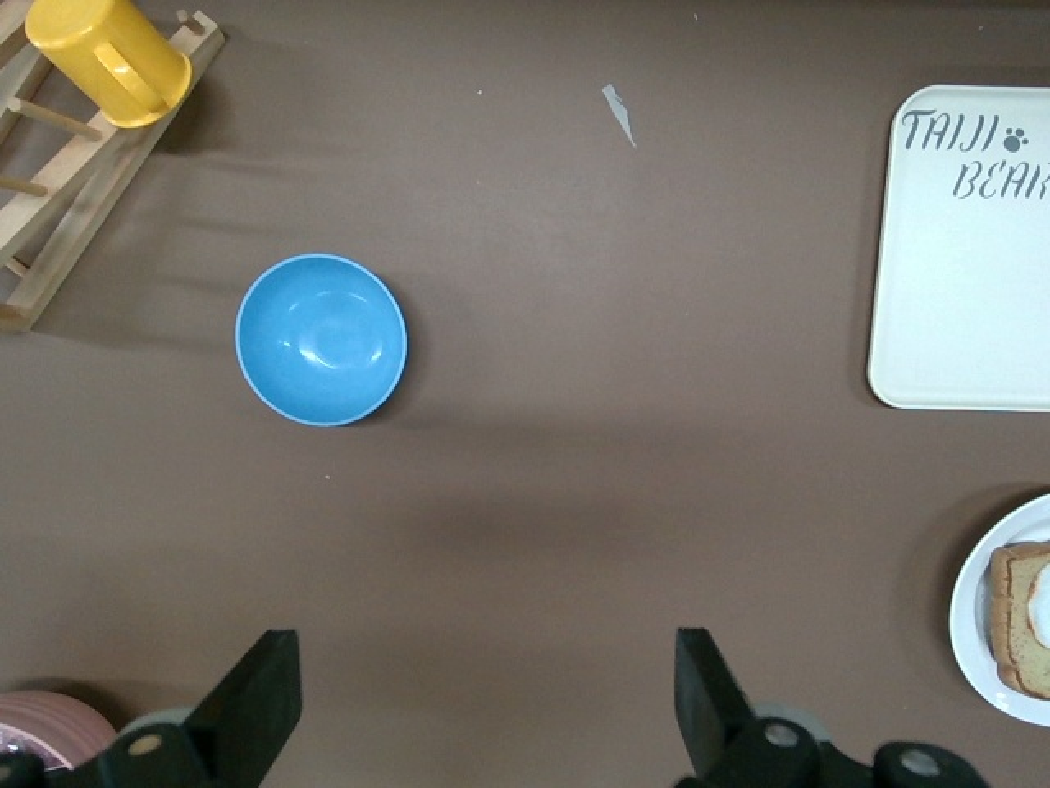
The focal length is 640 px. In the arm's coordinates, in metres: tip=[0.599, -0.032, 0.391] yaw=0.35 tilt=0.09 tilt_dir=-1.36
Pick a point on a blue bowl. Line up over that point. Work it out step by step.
Blue bowl: at (320, 339)
Spot straight below the gripper: (524, 393)
Error right in the image ≈ -0.169 m
Error up in the image ≈ 0.052 m
Image right, in the arm's axes = (cos(yaw), sin(yaw)) = (cos(0.35), sin(0.35)) = (0.939, 0.343)
Image up, in the arm's axes = (-sin(yaw), cos(yaw)) = (-0.343, 0.939)
Move = error right · image right + error up · image up = -0.169 · (0.939, 0.343) + 0.052 · (-0.343, 0.939) = (-0.177, -0.009) m
Target = tip + move = (0.599, -0.032) + (-0.177, -0.009) = (0.422, -0.041) m
Length of the move = √((-0.177)² + (-0.009)²) = 0.177 m
Lined up before the move (within 0.02 m)? 0.177 ≥ 0.02, so no
